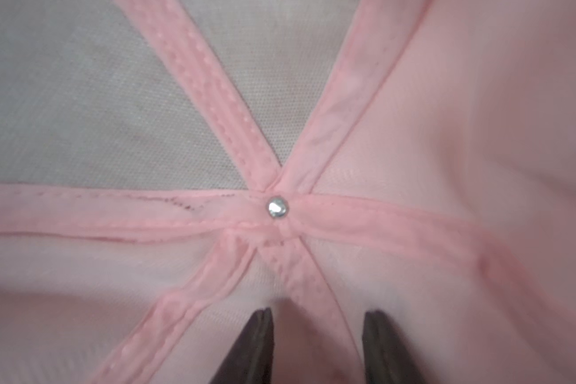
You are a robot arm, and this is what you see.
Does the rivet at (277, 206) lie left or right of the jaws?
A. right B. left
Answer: B
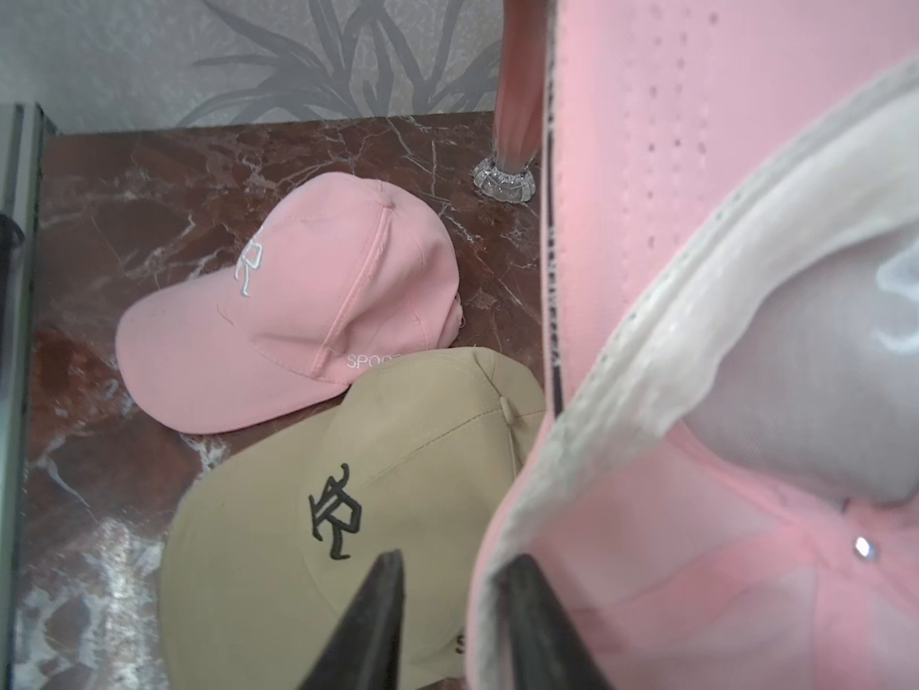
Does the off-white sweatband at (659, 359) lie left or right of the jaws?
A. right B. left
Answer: A
